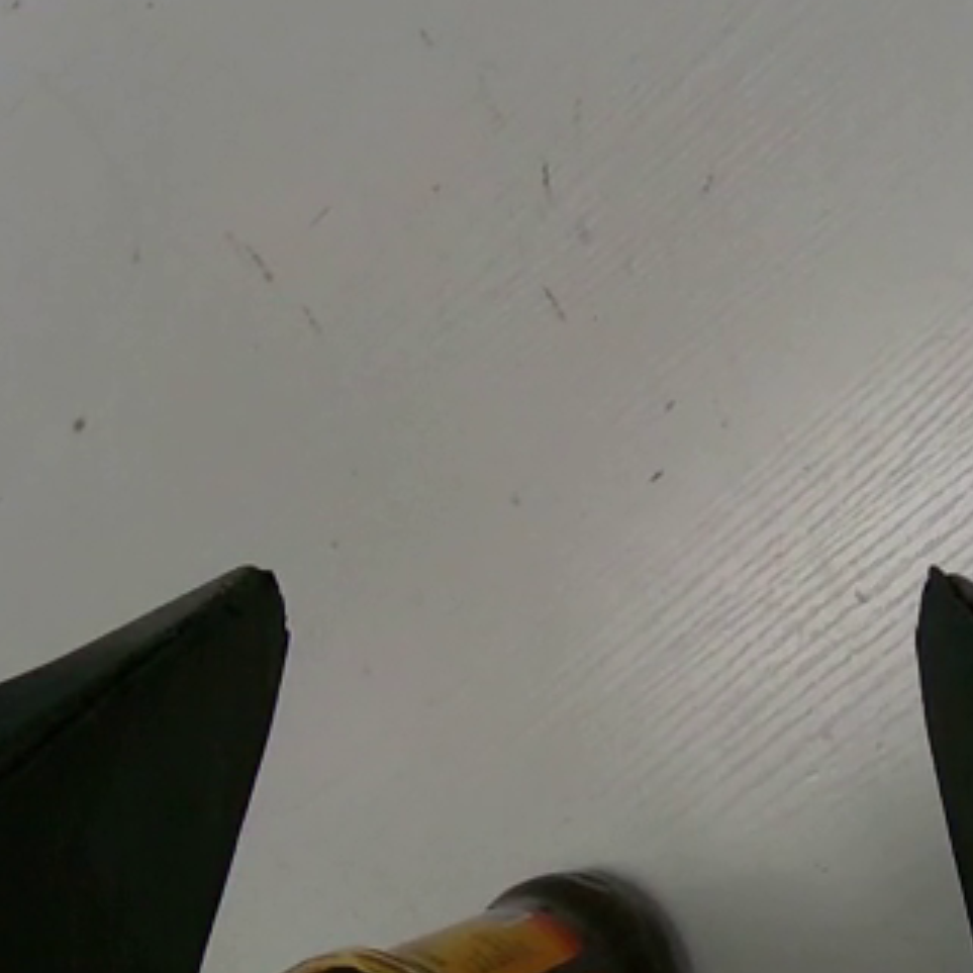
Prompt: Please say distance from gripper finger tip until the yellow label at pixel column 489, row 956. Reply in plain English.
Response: Distance from the fingertips to the yellow label at pixel column 489, row 956: 17.2 cm.

